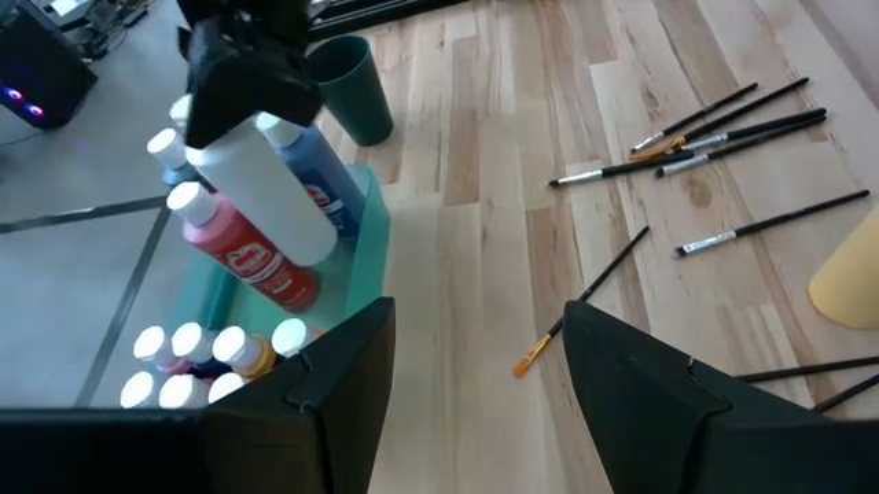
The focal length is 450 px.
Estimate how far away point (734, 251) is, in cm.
35.4
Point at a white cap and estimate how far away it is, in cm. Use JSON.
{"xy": [190, 201], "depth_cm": 31.3}
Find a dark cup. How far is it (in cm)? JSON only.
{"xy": [364, 104], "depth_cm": 49.0}
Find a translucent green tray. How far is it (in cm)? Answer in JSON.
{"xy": [217, 302], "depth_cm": 45.2}
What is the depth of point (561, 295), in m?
0.376
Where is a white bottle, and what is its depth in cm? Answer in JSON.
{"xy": [239, 163], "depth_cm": 28.7}
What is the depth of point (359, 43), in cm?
48.4
